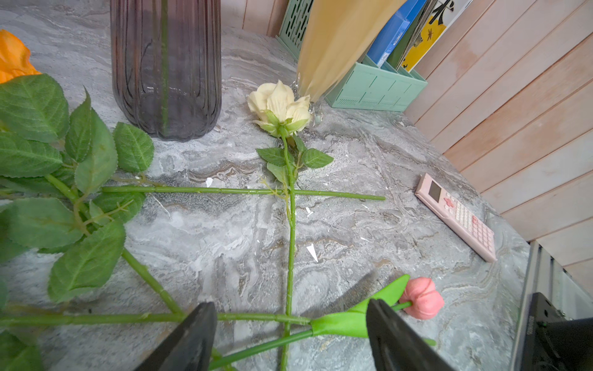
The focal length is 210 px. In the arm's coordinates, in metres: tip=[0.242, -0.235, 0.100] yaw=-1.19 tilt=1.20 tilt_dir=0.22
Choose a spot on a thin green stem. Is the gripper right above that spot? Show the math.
Thin green stem: pixel (281, 342)
Where the gripper would land: (245, 335)
Offset right in the picture: about 0.025 m
Offset up in the picture: about -0.005 m
Picture right, in the arm's axes = (cos(yaw), sin(yaw)) = (cos(-1.19), sin(-1.19)) = (0.372, -0.928)
Picture up, in the arm's axes = (-sin(yaw), cos(yaw)) = (0.928, 0.372)
Move = offset right * picture right + offset up * picture up = 0.025 * (0.372, -0.928) + (-0.005) * (0.928, 0.372) = (0.005, -0.025) m
Target = tip + move = (0.242, -0.235) + (0.005, -0.025) = (0.247, -0.260) m
Distance to move = sqrt(0.005^2 + (-0.025)^2) = 0.025 m
Lined up (within 0.02 m)? 0.025 >= 0.02, so no
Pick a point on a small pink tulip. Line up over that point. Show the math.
Small pink tulip: pixel (421, 292)
Where the gripper would land: (245, 335)
Offset right in the picture: about 0.171 m
Offset up in the picture: about 0.038 m
Picture right, in the arm's axes = (cos(yaw), sin(yaw)) = (cos(-1.19), sin(-1.19)) = (0.372, -0.928)
Picture up, in the arm's axes = (-sin(yaw), cos(yaw)) = (0.928, 0.372)
Move = offset right * picture right + offset up * picture up = 0.171 * (0.372, -0.928) + 0.038 * (0.928, 0.372) = (0.099, -0.145) m
Target = tip + move = (0.242, -0.235) + (0.099, -0.145) = (0.341, -0.380) m
Distance to move = sqrt(0.099^2 + (-0.145)^2) = 0.176 m
Lined up before the move (within 0.02 m)? 0.176 >= 0.02, so no
